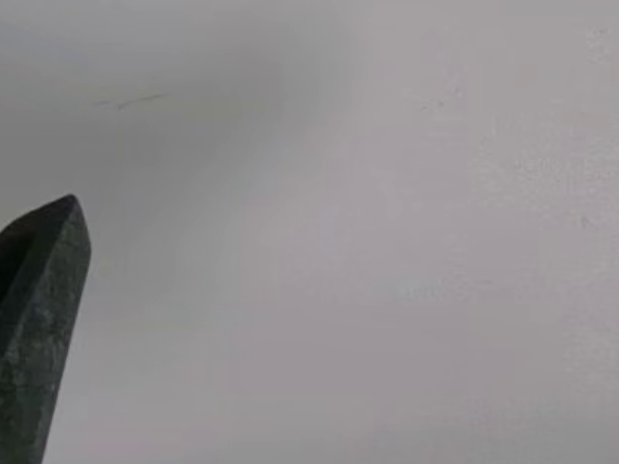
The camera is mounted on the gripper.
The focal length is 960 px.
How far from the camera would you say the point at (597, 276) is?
24.8 centimeters

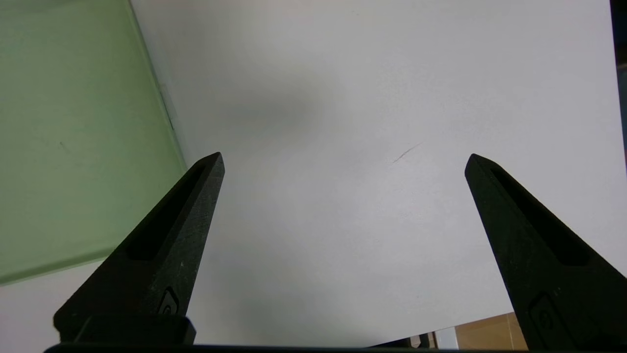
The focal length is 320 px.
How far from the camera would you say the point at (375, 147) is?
29.8 centimeters

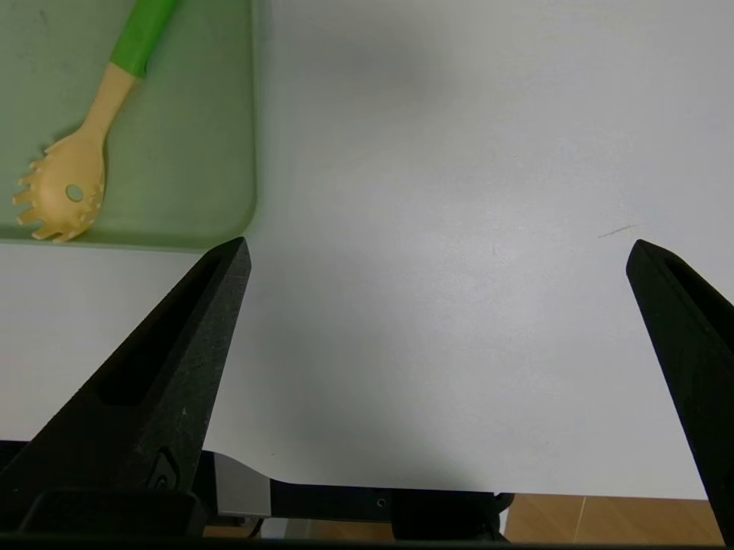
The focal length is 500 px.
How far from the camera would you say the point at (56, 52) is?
26.0 centimeters

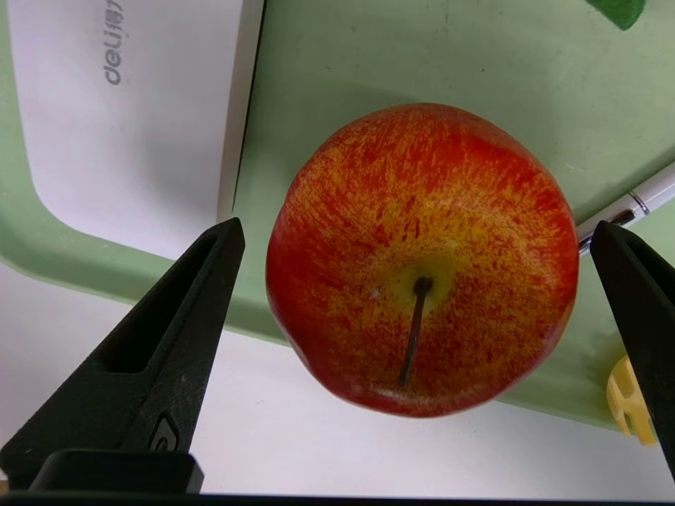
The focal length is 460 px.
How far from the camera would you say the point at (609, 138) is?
13.7 centimeters

